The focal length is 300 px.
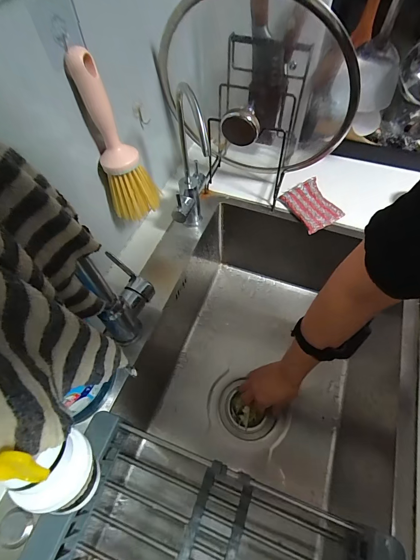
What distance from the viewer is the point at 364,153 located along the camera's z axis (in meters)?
0.65

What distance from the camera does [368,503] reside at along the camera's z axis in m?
0.63

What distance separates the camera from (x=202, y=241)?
2.021ft

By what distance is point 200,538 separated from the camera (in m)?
0.39

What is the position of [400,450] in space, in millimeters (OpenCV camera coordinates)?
(238, 213, 375)

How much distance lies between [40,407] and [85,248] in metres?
0.13

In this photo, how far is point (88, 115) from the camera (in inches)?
14.45

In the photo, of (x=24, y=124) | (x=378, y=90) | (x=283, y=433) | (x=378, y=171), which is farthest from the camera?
(x=378, y=171)

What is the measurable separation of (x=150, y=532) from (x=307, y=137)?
2.650 feet

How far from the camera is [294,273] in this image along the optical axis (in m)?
0.71

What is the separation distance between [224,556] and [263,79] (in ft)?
2.37

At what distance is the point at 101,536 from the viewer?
0.46 meters

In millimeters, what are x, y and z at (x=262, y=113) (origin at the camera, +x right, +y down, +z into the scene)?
(99, -316, 571)

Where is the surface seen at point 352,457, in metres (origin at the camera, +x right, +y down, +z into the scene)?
(0.325, 0.404, 0.685)

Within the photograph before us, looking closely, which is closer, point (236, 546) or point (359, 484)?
point (236, 546)

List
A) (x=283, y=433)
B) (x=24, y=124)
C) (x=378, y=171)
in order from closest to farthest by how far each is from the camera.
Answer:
(x=24, y=124) → (x=283, y=433) → (x=378, y=171)

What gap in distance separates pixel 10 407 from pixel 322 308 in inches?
13.90

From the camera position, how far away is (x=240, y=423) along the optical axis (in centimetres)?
57.5

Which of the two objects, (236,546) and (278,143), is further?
(278,143)

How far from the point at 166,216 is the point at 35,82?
0.962ft

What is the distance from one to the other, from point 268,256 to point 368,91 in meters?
0.36

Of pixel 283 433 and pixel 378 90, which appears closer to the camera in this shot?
pixel 378 90

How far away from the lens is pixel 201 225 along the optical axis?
588 millimetres
